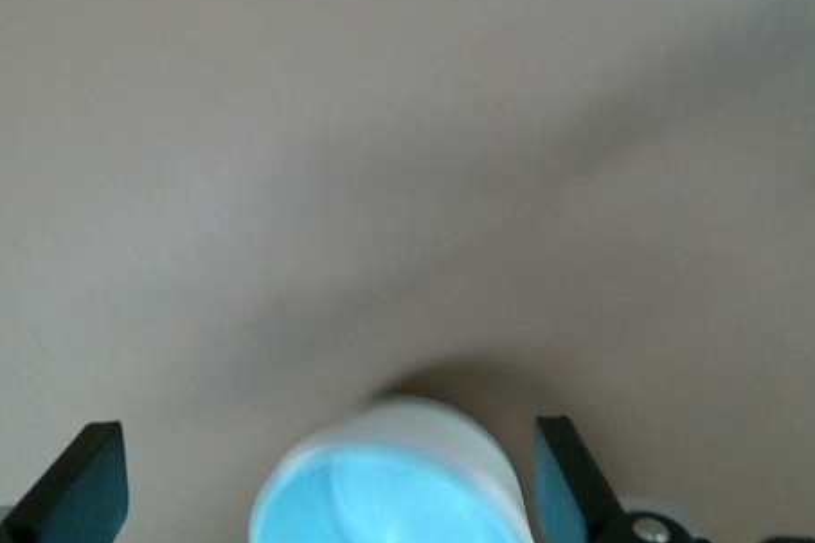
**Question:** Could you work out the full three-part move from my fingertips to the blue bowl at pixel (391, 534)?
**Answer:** right: 1.8 centimetres, down: 11.0 centimetres, forward: 12.4 centimetres

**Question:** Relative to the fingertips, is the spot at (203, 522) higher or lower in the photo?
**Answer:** lower

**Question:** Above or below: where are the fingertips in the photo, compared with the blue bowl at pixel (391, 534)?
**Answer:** above

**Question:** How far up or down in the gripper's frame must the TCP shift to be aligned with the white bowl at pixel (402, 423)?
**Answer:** down: 6.1 centimetres

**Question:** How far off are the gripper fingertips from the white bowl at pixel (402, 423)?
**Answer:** 14.4 centimetres

